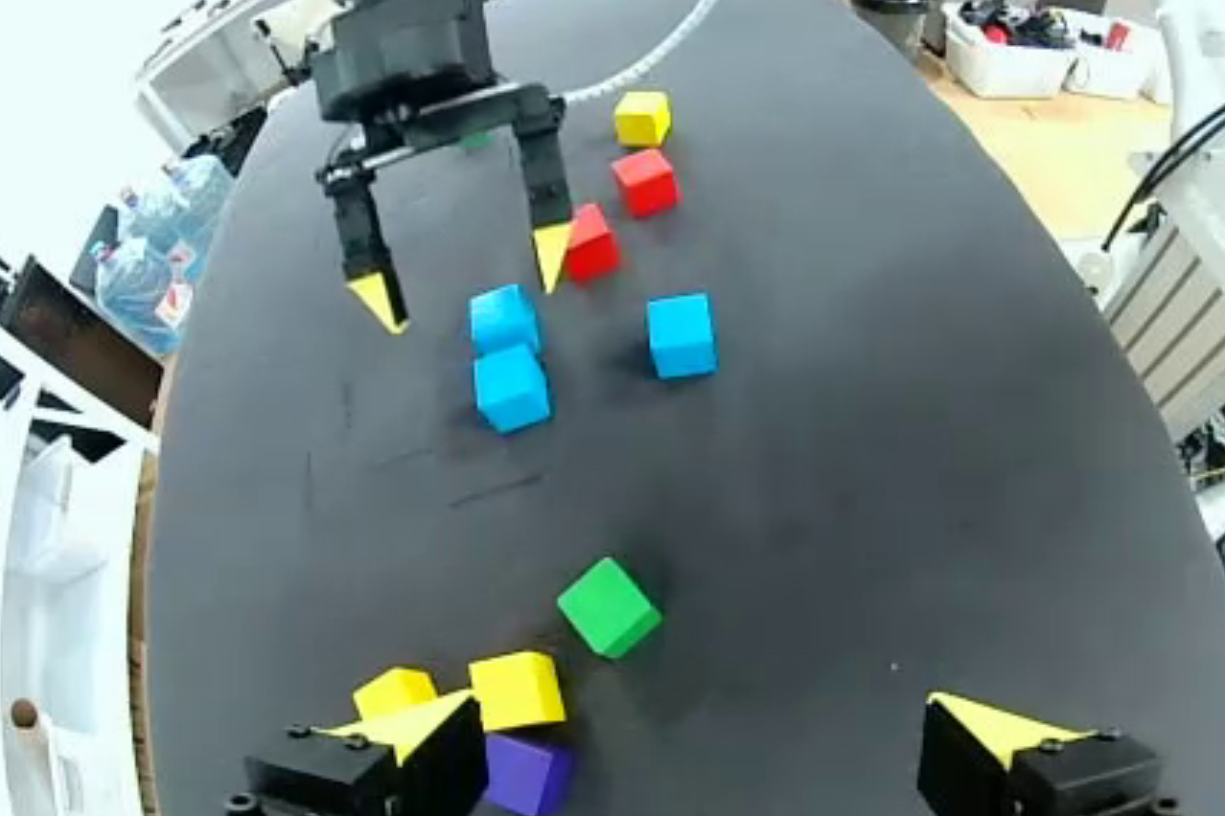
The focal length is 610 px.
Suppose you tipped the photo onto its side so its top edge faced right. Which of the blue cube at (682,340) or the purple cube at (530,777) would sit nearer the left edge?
the purple cube

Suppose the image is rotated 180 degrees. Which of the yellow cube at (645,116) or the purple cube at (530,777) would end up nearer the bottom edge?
the yellow cube

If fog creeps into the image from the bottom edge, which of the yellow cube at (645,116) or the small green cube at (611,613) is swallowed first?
the small green cube

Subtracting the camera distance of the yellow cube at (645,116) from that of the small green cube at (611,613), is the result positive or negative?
negative

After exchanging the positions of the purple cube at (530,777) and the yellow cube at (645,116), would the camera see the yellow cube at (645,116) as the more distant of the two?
no

